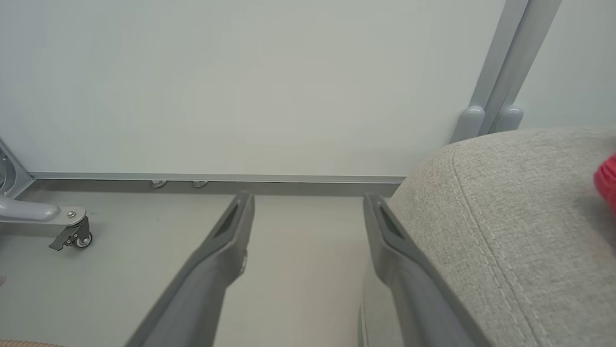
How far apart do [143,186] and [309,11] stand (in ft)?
1.873

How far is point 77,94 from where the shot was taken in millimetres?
475

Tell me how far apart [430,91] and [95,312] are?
2.197 feet

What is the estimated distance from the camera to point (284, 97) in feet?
1.540

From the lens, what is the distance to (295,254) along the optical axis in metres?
0.518

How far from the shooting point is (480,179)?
0.190 meters

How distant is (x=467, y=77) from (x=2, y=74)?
80.3 centimetres

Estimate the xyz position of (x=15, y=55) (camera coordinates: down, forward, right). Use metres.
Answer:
(-0.203, 0.429, -0.498)

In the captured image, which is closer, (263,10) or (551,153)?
(551,153)

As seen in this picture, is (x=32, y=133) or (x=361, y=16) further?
(x=32, y=133)

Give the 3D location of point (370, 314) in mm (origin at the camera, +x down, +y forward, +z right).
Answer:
(144, 280, 64)

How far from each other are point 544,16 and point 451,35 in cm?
12.6

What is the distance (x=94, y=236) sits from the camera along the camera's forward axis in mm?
561

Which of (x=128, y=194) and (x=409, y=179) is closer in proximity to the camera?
(x=409, y=179)

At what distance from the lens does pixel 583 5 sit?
14.44 inches

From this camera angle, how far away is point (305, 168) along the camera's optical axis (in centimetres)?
56.6

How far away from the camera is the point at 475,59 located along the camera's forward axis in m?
0.421
